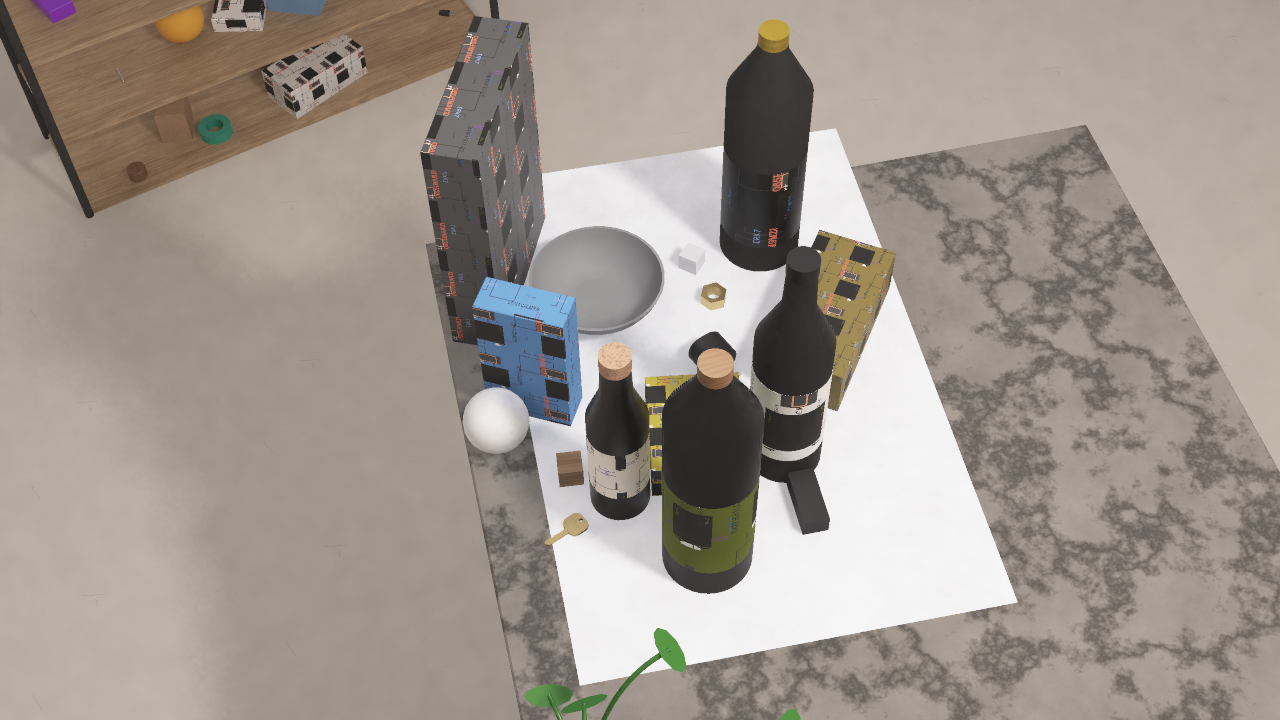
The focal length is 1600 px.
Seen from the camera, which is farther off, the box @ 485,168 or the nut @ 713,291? The nut
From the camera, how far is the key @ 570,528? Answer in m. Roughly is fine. 1.6 m
